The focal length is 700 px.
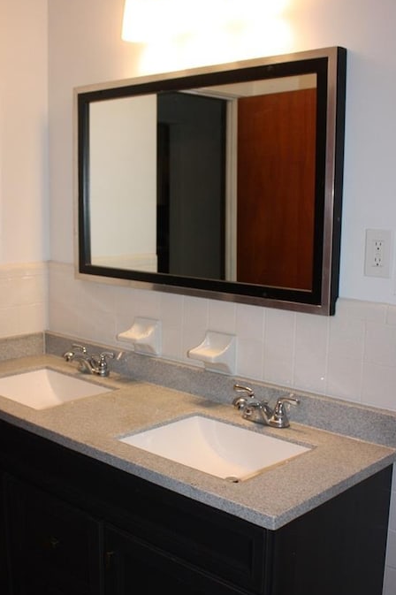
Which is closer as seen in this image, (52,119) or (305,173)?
(305,173)

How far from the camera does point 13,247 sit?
8.56 ft

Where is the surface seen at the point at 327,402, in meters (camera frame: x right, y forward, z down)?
(0.35, 1.88, 0.28)

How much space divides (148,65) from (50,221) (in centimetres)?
76

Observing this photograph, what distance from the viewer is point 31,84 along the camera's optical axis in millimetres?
2588

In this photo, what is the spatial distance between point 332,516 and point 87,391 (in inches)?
42.7

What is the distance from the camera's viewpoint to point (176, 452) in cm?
196

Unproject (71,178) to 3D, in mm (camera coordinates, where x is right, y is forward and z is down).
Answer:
(-474, 2592, -446)

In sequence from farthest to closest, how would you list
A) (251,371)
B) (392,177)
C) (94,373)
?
(94,373)
(251,371)
(392,177)

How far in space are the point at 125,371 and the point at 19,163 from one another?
881 mm

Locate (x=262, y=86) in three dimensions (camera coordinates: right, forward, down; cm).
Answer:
(18, 192, -58)

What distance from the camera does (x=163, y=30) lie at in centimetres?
218

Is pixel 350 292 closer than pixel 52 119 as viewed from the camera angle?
Yes

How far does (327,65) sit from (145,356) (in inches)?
43.3

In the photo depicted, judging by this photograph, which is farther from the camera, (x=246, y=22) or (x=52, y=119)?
(x=52, y=119)

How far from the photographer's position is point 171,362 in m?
2.27

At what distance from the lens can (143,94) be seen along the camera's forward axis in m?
2.25

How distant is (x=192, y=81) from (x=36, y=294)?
1.07 meters

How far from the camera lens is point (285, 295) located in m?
1.92

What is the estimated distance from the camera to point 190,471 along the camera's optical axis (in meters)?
1.60

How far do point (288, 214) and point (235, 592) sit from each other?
963 millimetres

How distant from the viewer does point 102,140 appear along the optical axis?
2.42 metres

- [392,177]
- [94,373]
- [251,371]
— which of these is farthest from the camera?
[94,373]
